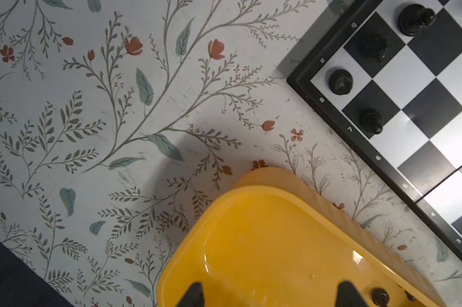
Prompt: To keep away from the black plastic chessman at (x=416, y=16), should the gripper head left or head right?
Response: Left

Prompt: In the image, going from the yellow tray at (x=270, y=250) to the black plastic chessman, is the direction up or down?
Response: Up

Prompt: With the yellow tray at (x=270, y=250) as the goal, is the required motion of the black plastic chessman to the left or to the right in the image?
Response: Left

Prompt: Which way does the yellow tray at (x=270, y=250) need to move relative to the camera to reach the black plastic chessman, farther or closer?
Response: Closer

